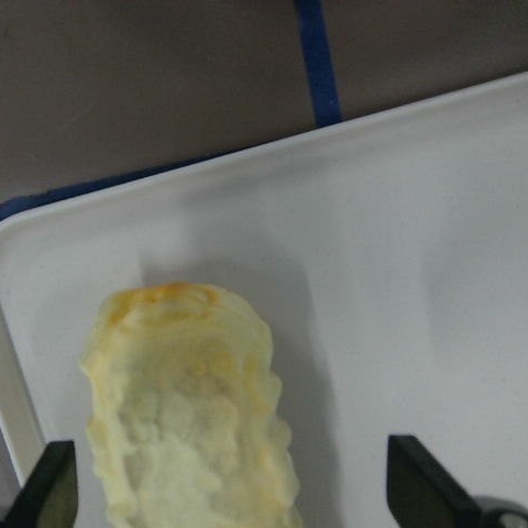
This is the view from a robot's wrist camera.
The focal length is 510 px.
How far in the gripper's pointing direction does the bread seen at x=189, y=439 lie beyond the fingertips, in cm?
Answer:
around 0.6 cm
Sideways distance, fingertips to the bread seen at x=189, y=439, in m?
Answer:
left by 0.012 m
